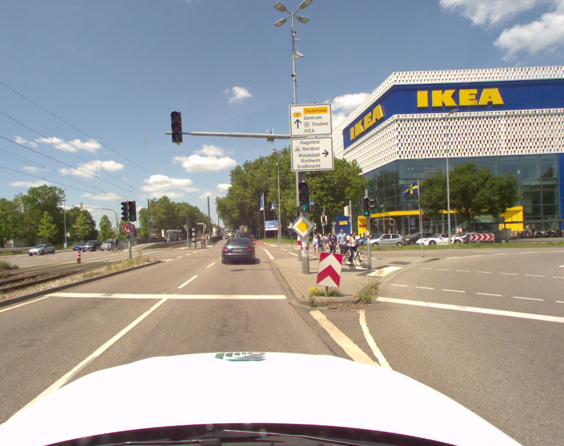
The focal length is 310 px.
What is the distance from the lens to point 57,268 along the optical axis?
49.9 feet

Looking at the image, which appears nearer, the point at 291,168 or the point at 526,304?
the point at 526,304

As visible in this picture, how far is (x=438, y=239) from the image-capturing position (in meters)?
33.3

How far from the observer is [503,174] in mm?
50633

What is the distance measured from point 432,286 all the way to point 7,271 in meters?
19.9

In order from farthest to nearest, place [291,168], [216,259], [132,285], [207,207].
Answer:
[207,207] > [216,259] > [291,168] > [132,285]

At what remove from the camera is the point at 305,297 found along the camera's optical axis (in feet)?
23.5

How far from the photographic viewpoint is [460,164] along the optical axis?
49.1 meters

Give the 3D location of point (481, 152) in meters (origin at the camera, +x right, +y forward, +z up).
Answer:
(37.95, 67.73, 13.41)

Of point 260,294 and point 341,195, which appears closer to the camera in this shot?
point 260,294

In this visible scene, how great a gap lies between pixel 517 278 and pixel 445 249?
59.4 feet

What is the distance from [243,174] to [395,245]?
174 feet

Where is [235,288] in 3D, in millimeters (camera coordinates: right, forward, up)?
(-1413, 8849, -1887)

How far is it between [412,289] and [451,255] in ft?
52.8

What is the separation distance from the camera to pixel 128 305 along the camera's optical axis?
257 inches

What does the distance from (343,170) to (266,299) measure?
47252 millimetres

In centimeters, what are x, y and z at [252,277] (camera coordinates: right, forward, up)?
(-117, 1128, -198)

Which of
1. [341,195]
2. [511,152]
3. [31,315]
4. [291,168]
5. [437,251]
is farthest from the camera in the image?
[511,152]

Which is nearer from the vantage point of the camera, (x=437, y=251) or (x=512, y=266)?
(x=512, y=266)

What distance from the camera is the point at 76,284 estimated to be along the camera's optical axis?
8.70m

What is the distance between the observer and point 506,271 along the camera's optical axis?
14544 millimetres

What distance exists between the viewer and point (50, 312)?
567 cm

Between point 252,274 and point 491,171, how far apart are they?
48508mm
